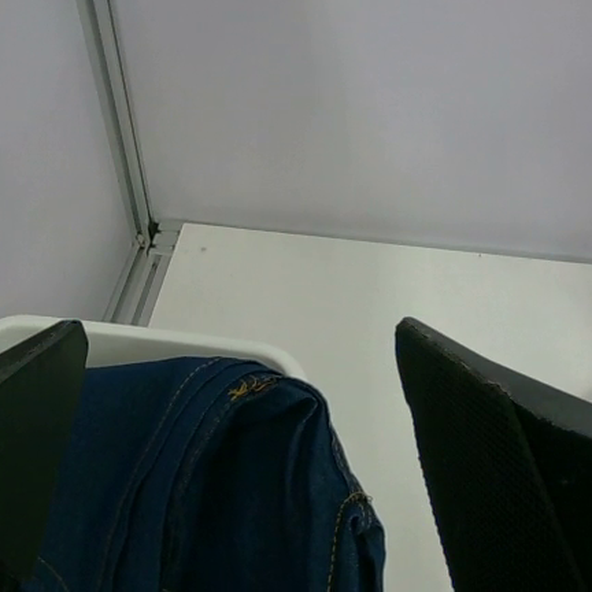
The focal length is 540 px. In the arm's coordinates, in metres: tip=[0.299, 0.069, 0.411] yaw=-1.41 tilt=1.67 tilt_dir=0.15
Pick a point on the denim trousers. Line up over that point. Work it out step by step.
Denim trousers: pixel (204, 478)
Spot straight below the gripper: (247, 563)
Gap right in the image ≈ -0.024 m
Gap up in the image ≈ 0.043 m
Image right, in the arm's axes = (cos(yaw), sin(yaw)) = (cos(-1.41), sin(-1.41)) = (0.160, -0.987)
Image up, in the arm's axes = (-sin(yaw), cos(yaw)) = (0.987, 0.160)
Move = gap right × image right + gap up × image up = -0.024 × (0.160, -0.987) + 0.043 × (0.987, 0.160) = (0.039, 0.031) m
New position = tip + move = (0.299, 0.069) + (0.039, 0.031) = (0.338, 0.100) m
Distance to move = √(0.039² + 0.031²) = 0.050 m
Lined up before the move (within 0.02 m)? 0.050 ≥ 0.02, so no
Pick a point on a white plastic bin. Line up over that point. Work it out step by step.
White plastic bin: pixel (113, 344)
Spot straight below the gripper: (247, 563)
Gap right in the image ≈ -0.109 m
Gap up in the image ≈ 0.174 m
Image right, in the arm's axes = (cos(yaw), sin(yaw)) = (cos(-1.41), sin(-1.41)) = (0.160, -0.987)
Image up, in the arm's axes = (-sin(yaw), cos(yaw)) = (0.987, 0.160)
Move = gap right × image right + gap up × image up = -0.109 × (0.160, -0.987) + 0.174 × (0.987, 0.160) = (0.154, 0.135) m
New position = tip + move = (0.299, 0.069) + (0.154, 0.135) = (0.453, 0.204) m
Distance to move = √(0.154² + 0.135²) = 0.205 m
Lined up before the move (within 0.02 m)? 0.205 ≥ 0.02, so no
